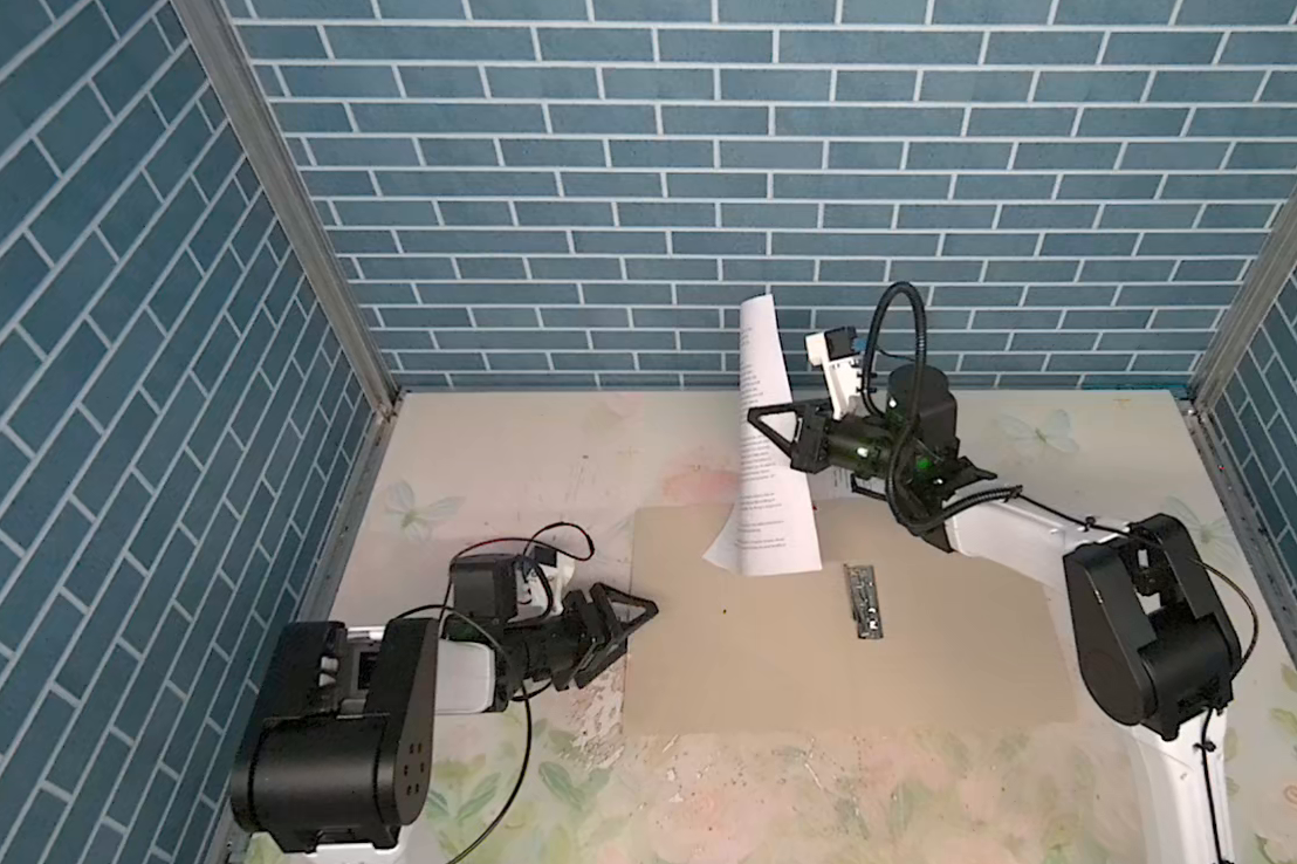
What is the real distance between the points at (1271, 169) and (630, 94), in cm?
75.1
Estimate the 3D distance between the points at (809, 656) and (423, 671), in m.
0.501
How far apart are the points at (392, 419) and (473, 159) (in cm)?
42.2
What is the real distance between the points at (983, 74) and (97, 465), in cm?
92.7
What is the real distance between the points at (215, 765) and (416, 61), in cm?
76.6
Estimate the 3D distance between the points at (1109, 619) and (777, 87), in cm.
65.9
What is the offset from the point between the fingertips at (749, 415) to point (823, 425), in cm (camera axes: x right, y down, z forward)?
7.4, 1.6, -8.3
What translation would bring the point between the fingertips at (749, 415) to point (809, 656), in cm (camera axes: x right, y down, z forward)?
6.6, 26.6, 1.9
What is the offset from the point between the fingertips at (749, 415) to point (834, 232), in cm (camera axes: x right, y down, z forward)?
10.3, -23.6, 13.9
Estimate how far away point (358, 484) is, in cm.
119.7
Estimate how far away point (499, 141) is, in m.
0.983
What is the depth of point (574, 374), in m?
1.268
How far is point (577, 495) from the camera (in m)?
1.122
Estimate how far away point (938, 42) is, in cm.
89.9
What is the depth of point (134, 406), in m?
0.776
